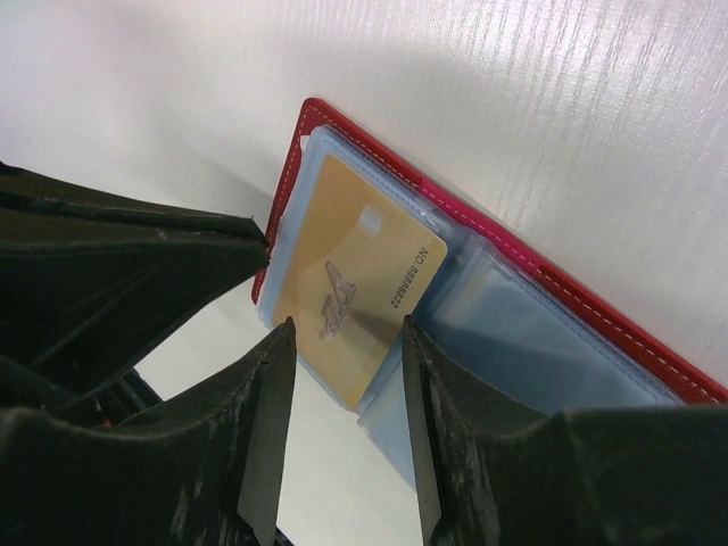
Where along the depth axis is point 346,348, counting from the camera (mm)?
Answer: 171 mm.
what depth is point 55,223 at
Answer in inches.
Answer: 5.0 in.
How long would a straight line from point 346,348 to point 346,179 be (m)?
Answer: 0.064 m.
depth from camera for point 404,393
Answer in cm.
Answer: 14.7 cm.
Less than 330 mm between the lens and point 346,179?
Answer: Yes.
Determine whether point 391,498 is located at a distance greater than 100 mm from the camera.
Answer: Yes.
